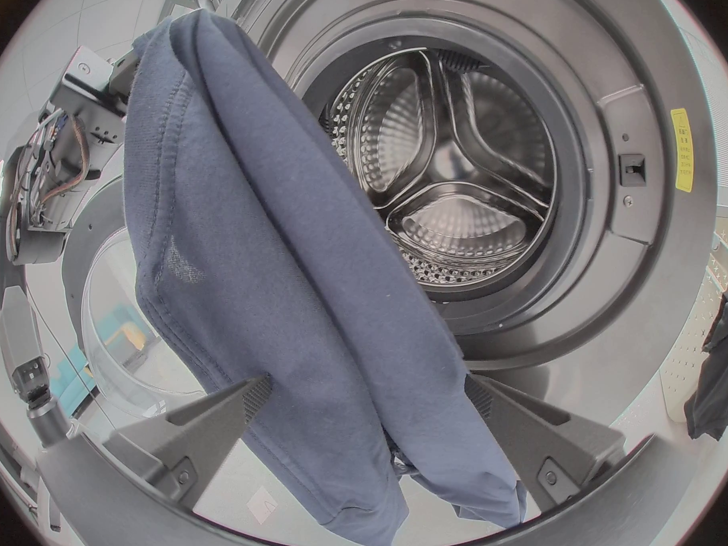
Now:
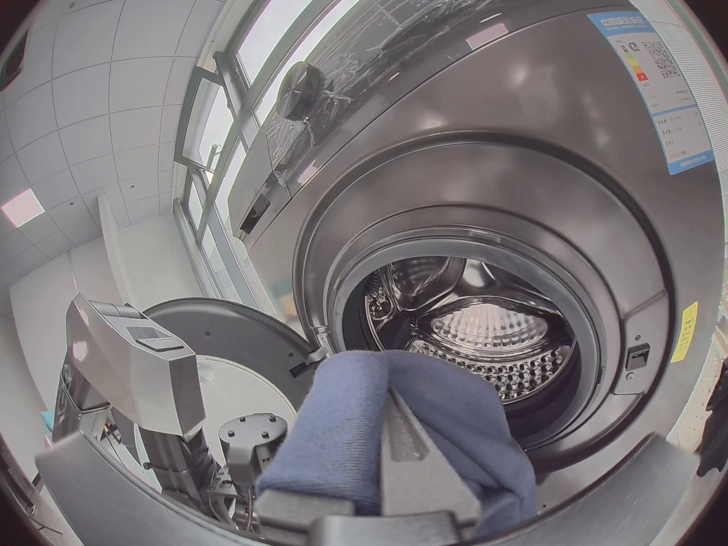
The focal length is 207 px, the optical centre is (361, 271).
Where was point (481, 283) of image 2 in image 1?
[452, 174]
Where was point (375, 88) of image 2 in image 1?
out of view
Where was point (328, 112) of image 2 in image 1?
out of view
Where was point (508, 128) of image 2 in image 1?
out of view
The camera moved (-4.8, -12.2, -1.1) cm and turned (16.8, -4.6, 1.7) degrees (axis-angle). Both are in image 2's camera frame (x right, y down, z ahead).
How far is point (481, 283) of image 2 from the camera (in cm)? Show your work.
In image 1: (452, 174)
Lens distortion: too large to triangulate
Depth by eye ≈ 41.4 cm
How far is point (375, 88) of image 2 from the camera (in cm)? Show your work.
In image 1: out of view, so can't triangulate
Depth by eye ≈ 12.2 cm
